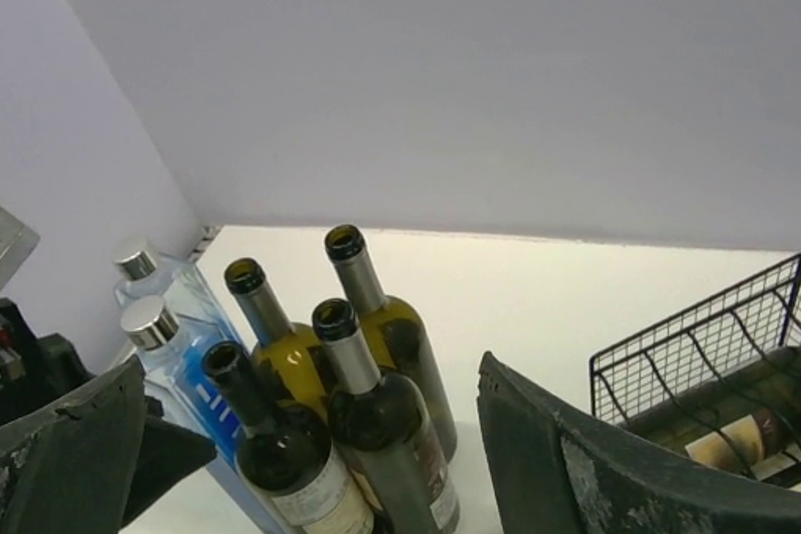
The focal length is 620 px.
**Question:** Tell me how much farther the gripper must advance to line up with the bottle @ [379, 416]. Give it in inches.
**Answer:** 5.3

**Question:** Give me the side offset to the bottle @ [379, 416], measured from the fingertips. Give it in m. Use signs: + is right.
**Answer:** 0.038

